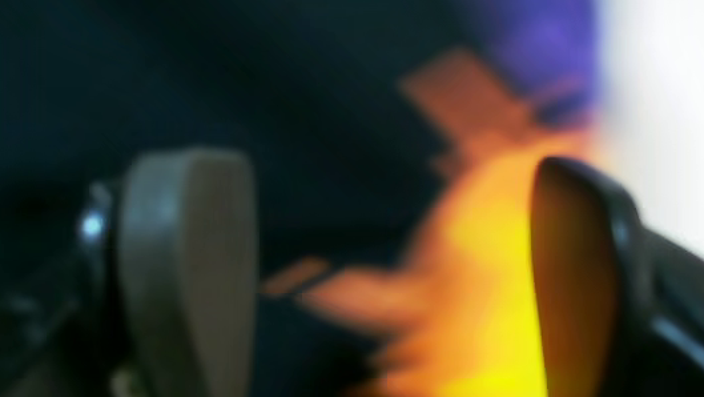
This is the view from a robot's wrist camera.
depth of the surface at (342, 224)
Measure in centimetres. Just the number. 18.5
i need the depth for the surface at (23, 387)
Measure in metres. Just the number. 0.071
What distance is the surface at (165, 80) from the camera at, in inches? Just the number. 7.7
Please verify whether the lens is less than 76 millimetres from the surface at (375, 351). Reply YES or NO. NO.
